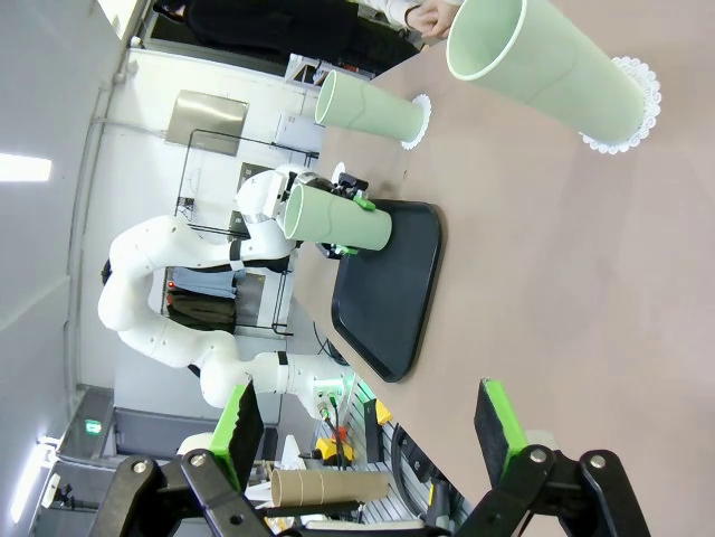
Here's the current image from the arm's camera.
Prompt: Of point 66,246 and point 483,131, which one is farther from the camera?
Response: It would be point 66,246.

Prompt: From point 483,131, how far is point 197,196? A rough figure will do.
Response: Estimated: 4.0 meters.

Prompt: camera to point 26,219 distance pls
A rough figure will do.
Response: 2.3 meters from the camera.

Prompt: Find the distance between point 197,196 and the camera. A rough figure will do.
Response: The depth is 4.0 meters.

Prompt: Depth-wise, which is further back, point 32,180 or point 46,319?
Response: It would be point 46,319.

Prompt: I'd like the distance from the camera to point 478,275. A rough figure will do.
Response: Maybe 0.4 meters.

Prompt: Measure the straight-line distance from point 26,219 to point 32,180. A rough figure will do.
Response: About 0.3 meters apart.

